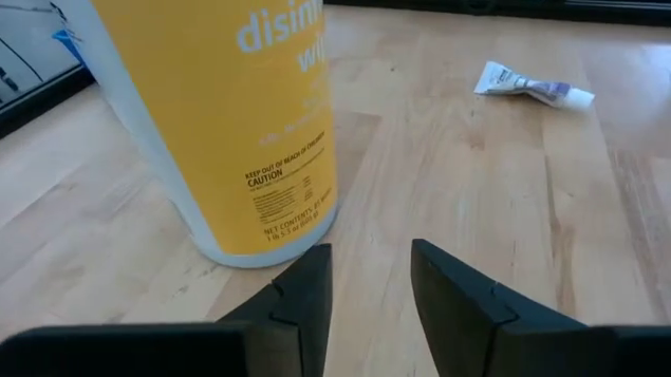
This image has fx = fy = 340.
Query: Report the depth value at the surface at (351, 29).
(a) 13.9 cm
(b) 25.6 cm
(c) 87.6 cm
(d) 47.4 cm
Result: (d) 47.4 cm
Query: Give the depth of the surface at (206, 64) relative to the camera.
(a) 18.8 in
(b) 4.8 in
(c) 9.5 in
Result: (b) 4.8 in
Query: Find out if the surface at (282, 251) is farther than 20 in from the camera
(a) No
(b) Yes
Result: (a) No
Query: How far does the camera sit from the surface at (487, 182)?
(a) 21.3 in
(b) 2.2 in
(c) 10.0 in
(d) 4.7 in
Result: (c) 10.0 in
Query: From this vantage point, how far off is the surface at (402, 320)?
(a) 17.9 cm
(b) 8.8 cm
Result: (a) 17.9 cm
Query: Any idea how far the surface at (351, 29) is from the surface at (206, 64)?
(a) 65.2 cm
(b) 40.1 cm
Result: (b) 40.1 cm
